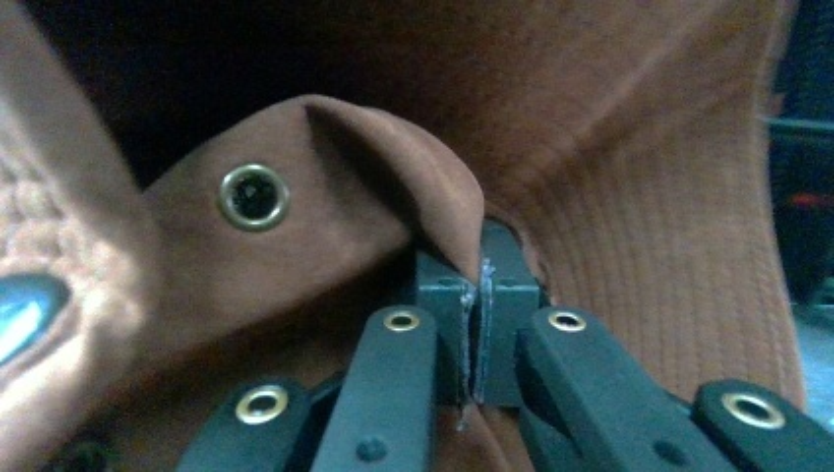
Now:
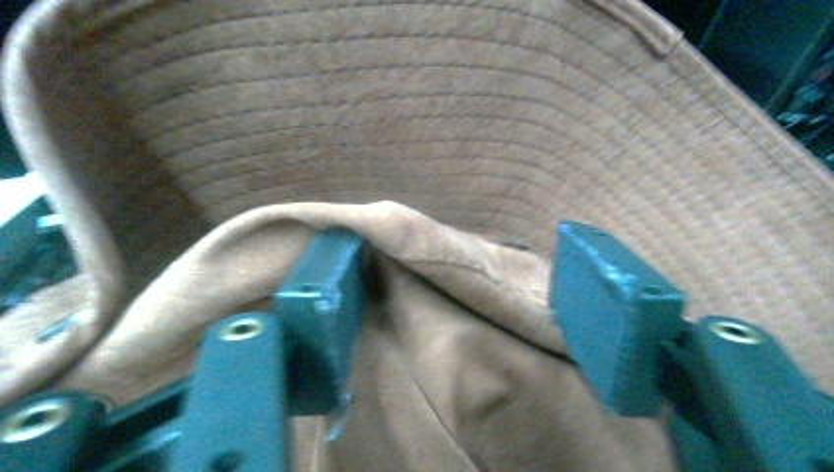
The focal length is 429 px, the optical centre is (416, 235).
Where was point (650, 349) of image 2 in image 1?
on the gripper
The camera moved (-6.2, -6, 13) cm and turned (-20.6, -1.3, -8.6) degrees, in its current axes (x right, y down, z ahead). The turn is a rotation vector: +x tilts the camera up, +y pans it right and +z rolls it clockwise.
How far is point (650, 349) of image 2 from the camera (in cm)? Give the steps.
In image 1: it moves with the camera, so can't triangulate
Estimated depth ≈ 7.3 cm
